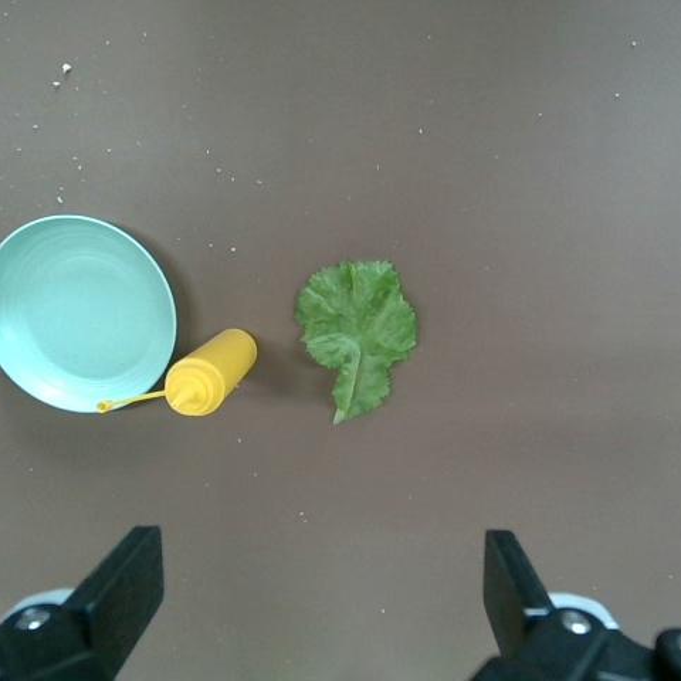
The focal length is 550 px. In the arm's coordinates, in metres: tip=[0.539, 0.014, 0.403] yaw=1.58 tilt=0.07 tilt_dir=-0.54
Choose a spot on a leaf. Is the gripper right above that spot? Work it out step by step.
Leaf: at (353, 312)
Going straight down, the gripper lands at: (364, 334)
Offset right in the picture ≈ -0.010 m
Offset up in the picture ≈ 0.022 m
Picture right, in the arm's axes = (cos(yaw), sin(yaw)) = (cos(1.58), sin(1.58)) = (-0.009, 1.000)
Picture up, in the arm's axes = (-sin(yaw), cos(yaw)) = (-1.000, -0.009)
Move = offset right × picture right + offset up × picture up = -0.010 × (-0.009, 1.000) + 0.022 × (-1.000, -0.009) = (-0.022, -0.010) m
Target = tip + move = (0.539, 0.014) + (-0.022, -0.010) = (0.517, 0.004) m
Length of the move = √((-0.022)² + (-0.010)²) = 0.024 m
Lined up (within 0.02 m)? 0.024 ≥ 0.02, so no
